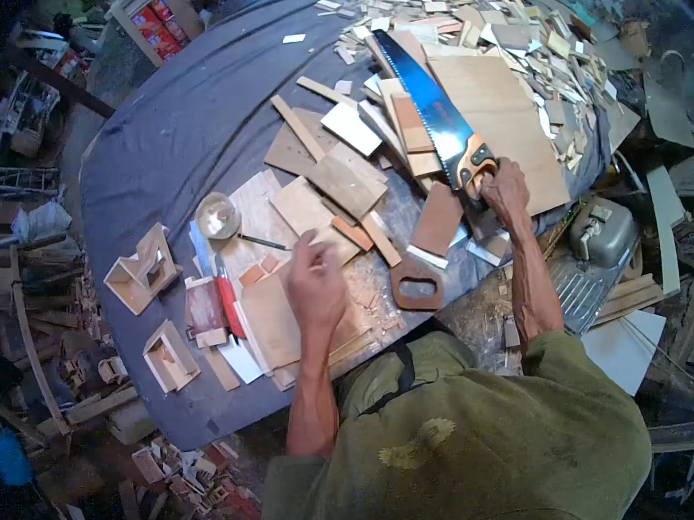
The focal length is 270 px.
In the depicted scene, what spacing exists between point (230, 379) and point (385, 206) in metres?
0.517

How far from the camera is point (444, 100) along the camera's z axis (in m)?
0.479

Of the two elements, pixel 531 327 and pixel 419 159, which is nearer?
pixel 531 327

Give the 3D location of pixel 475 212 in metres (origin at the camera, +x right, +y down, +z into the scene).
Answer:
(0.257, -0.095, 0.496)

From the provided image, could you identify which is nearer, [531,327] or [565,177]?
[531,327]

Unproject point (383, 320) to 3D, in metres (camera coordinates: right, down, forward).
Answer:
(0.073, 0.121, 0.535)

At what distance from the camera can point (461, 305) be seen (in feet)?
4.266

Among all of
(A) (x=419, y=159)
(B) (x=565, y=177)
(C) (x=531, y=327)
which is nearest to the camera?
(C) (x=531, y=327)

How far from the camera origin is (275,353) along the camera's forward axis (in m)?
0.487

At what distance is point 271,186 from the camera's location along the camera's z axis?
558mm

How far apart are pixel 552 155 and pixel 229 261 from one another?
0.806 m

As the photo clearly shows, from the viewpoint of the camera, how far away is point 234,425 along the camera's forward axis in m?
0.544

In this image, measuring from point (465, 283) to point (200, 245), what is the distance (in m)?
0.578

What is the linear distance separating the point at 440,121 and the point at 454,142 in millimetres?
55

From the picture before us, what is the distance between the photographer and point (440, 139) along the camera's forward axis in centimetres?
47.8

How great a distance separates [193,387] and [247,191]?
505mm

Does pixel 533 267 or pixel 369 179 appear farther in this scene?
pixel 369 179

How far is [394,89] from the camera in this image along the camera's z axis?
48.7cm

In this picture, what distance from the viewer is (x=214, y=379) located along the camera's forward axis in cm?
55.1

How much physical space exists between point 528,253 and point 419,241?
22.8 cm

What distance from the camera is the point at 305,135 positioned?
0.554 meters

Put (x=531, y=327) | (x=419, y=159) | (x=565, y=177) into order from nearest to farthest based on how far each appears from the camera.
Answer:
(x=531, y=327) → (x=419, y=159) → (x=565, y=177)

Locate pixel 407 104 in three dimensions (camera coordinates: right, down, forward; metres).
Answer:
(0.122, -0.320, 0.484)
